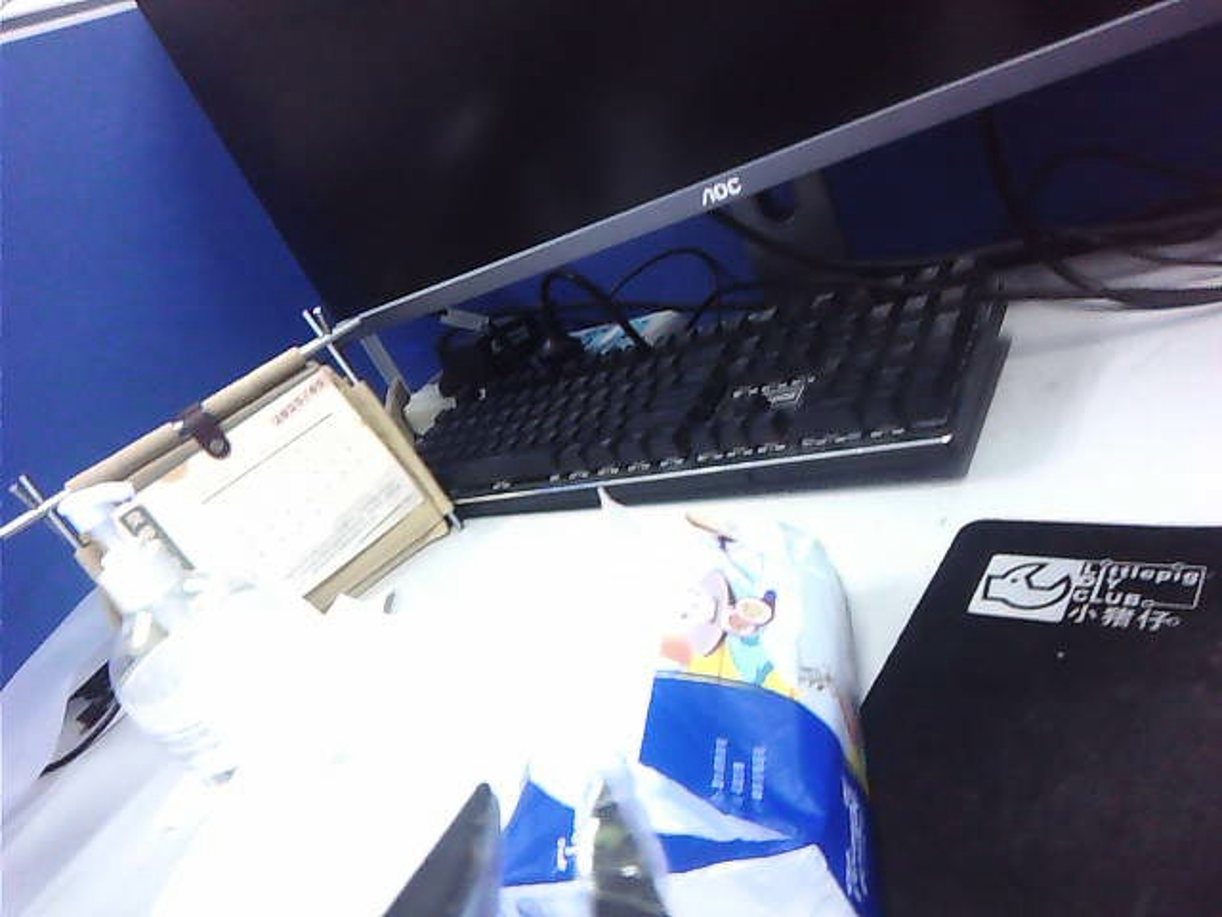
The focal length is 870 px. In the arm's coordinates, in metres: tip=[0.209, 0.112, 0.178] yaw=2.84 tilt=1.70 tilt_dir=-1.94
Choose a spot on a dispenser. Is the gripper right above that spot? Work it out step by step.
Dispenser: at (149, 577)
Spot straight below the gripper: below the picture
Error right in the picture ≈ -0.260 m
Error up in the picture ≈ 0.280 m
Picture right, in the arm's axes = (cos(yaw), sin(yaw)) = (cos(2.84), sin(2.84)) = (-0.955, 0.297)
Picture up, in the arm's axes = (-sin(yaw), cos(yaw)) = (-0.297, -0.955)
Move = error right × picture right + error up × picture up = -0.260 × (-0.955, 0.297) + 0.280 × (-0.297, -0.955) = (0.165, -0.345) m
Goal = tip + move = (0.209, 0.112) + (0.165, -0.345) = (0.374, -0.233) m
Distance to move = √(0.165² + (-0.345)²) = 0.382 m
Lined up (within 0.02 m)? 0.382 ≥ 0.02, so no
